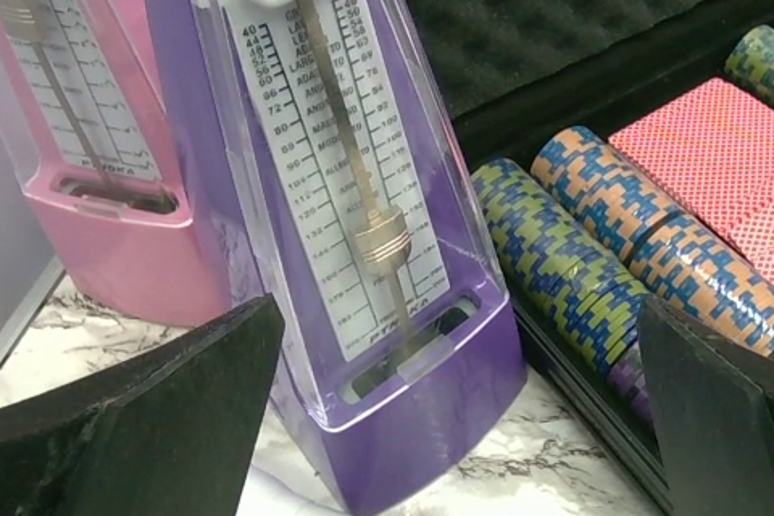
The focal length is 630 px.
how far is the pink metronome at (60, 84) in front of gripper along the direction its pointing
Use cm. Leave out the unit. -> 10.1
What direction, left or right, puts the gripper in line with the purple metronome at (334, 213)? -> left
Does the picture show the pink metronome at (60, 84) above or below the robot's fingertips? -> above
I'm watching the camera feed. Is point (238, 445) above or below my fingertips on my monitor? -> below
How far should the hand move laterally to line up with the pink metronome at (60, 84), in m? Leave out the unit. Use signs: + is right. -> -0.143
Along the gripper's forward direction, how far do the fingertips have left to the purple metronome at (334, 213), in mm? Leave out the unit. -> 30
